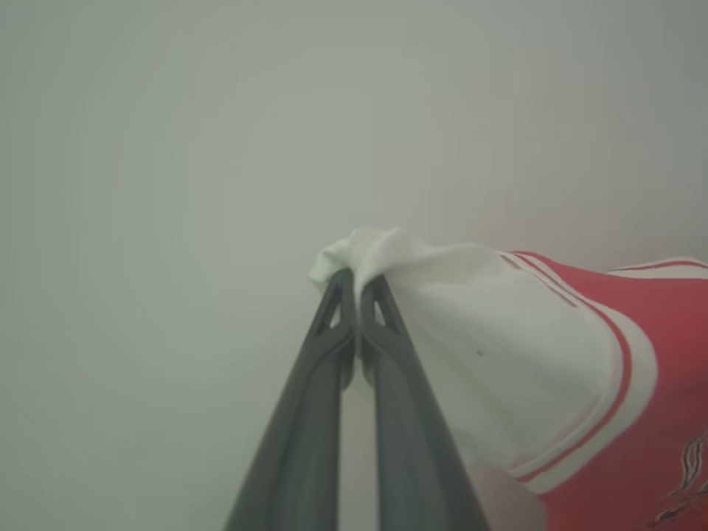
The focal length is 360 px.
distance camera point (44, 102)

0.246 m, roughly.

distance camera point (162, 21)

0.247 m, roughly.

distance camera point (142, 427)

0.286 m, roughly.

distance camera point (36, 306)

0.264 m, roughly.

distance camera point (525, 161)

0.287 m, roughly.

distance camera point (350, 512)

0.320 m, roughly.

